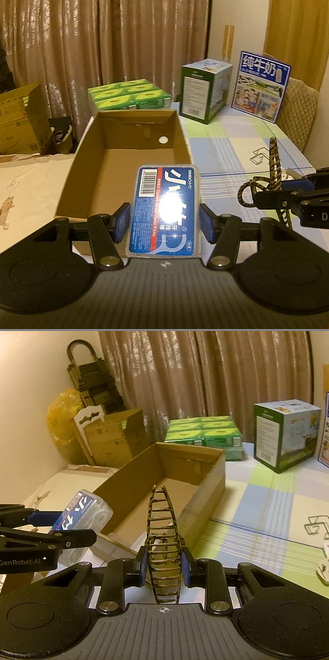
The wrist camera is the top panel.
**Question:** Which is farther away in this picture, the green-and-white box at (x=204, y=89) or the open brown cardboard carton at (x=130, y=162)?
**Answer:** green-and-white box

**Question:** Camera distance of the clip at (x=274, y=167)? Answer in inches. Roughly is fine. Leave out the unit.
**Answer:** 6

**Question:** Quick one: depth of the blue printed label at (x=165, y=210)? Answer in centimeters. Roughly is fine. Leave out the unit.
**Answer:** 14

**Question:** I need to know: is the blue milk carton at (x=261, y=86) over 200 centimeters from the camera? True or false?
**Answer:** false

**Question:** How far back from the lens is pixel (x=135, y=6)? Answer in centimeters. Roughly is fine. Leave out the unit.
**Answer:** 110

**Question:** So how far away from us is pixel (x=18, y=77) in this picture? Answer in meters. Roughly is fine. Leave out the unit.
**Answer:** 1.26

